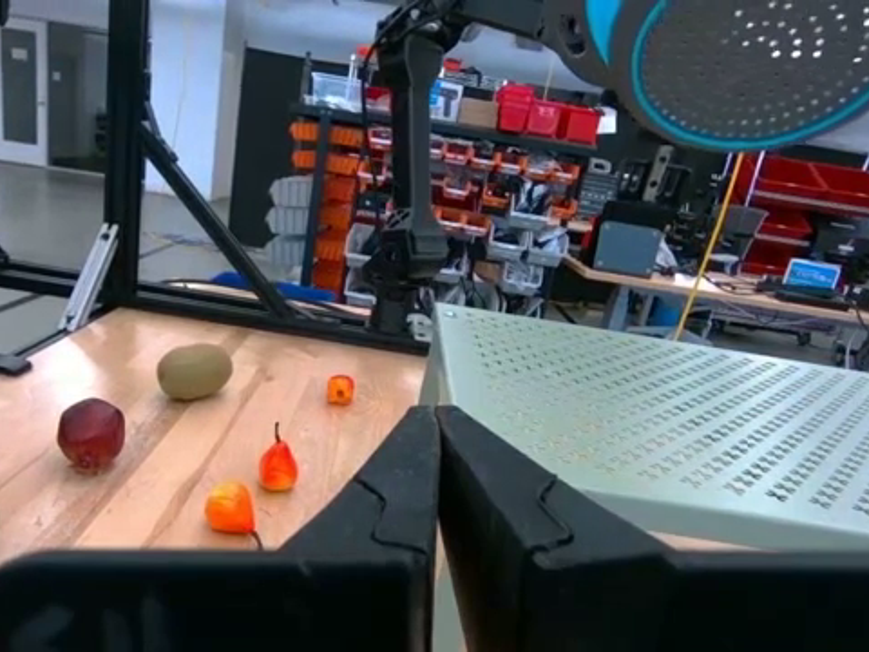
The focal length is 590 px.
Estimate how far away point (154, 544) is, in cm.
35.9
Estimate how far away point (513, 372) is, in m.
0.300
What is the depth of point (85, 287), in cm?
69.8
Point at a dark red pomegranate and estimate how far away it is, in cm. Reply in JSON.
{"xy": [91, 428], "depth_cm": 40.6}
